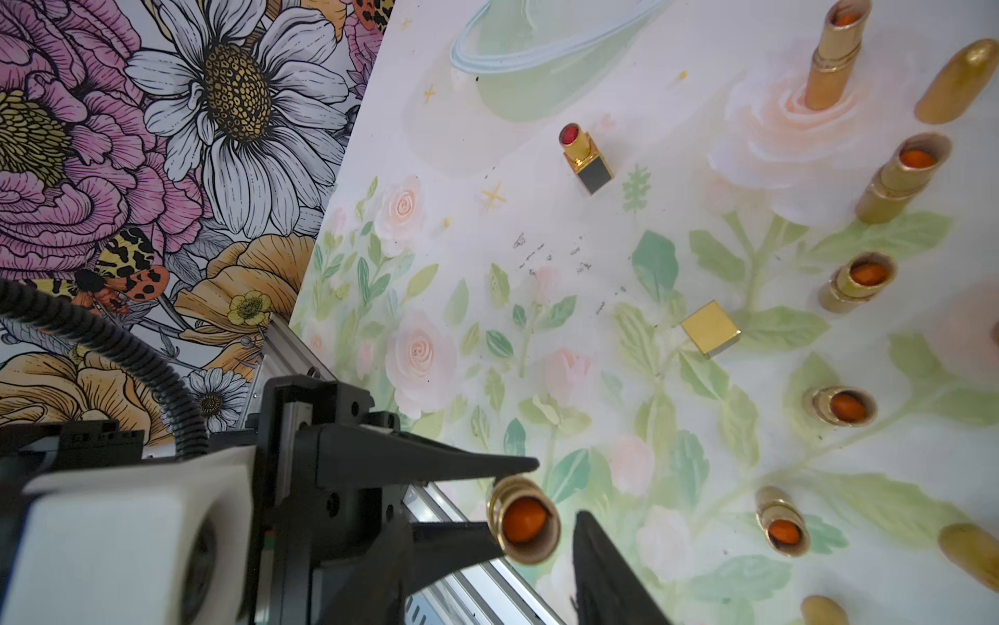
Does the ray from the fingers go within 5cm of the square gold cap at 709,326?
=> No.
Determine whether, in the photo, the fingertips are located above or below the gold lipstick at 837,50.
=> Below.
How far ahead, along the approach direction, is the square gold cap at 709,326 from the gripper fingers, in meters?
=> 0.124m.
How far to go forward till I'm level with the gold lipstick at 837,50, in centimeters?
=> 16.3cm.
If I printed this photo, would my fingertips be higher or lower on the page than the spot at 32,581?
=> Higher.
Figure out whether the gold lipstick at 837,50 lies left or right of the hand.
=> Right.
